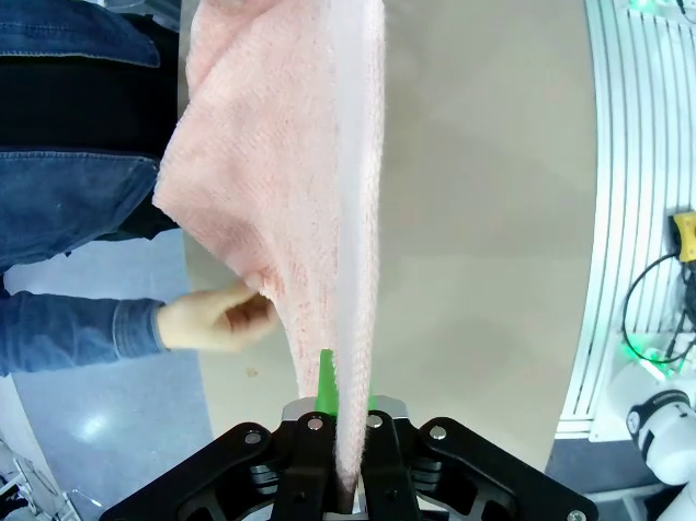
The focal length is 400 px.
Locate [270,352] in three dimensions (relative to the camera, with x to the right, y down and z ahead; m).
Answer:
(-0.122, 0.145, 0.605)

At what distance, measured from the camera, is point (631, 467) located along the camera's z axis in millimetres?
1442

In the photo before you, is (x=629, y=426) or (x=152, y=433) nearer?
(x=629, y=426)

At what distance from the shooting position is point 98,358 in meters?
0.41

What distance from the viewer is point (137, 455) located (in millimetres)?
2062

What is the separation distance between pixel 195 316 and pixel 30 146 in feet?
0.90

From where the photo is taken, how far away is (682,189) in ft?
1.73

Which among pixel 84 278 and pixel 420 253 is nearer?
pixel 420 253

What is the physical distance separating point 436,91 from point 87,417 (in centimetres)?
277.6

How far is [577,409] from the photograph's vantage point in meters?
0.66

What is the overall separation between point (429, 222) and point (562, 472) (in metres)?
1.75

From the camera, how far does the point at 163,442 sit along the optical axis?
195.5 cm

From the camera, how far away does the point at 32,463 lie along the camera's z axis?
2629 millimetres

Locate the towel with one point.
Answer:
[327, 194]

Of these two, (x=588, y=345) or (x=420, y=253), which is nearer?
(x=420, y=253)

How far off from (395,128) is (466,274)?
8.35 inches

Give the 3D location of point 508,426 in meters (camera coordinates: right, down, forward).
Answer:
(0.247, 0.255, 0.543)

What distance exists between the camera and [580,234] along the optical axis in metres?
0.47
